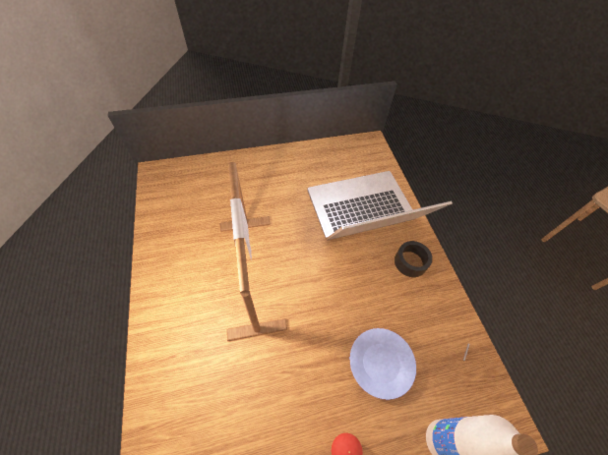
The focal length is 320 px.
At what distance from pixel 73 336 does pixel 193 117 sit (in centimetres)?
141.2

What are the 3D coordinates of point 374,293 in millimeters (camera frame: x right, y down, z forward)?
(207, 193, 937)

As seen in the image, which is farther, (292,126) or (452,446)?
(292,126)

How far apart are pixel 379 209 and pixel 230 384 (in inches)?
27.38

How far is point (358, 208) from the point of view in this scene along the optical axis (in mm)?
1088

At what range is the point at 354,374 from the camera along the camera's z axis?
79.8cm

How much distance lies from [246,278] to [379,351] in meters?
0.44

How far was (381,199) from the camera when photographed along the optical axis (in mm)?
1111

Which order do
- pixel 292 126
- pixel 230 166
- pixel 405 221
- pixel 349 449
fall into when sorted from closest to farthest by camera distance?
pixel 349 449, pixel 230 166, pixel 405 221, pixel 292 126

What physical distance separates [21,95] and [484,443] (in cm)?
259.3

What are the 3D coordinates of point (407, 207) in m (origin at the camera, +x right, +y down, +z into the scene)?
(0.358, -0.069, 1.098)

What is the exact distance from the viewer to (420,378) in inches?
32.13

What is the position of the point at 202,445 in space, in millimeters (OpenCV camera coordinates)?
(-231, 496, 725)

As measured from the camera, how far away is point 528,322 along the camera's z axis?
181.7 centimetres

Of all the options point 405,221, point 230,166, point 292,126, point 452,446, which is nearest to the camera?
point 452,446

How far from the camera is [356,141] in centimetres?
128.7

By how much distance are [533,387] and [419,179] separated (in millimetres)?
1438

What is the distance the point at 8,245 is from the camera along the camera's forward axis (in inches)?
77.54

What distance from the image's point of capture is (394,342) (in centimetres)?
85.2

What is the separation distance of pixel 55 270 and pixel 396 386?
2025mm

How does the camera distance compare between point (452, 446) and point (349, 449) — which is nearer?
point (452, 446)

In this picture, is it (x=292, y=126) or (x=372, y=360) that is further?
(x=292, y=126)

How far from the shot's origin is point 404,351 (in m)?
0.84
